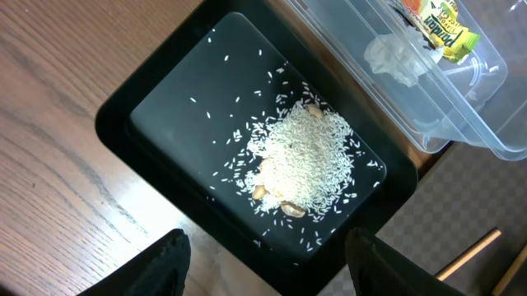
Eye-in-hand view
The side of the gripper that the white tissue is on is the right.
Laterally, the black tray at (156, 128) lies away from the gripper tips by 0.11 m to the left.
The black tray is at a depth of 0.27 m.
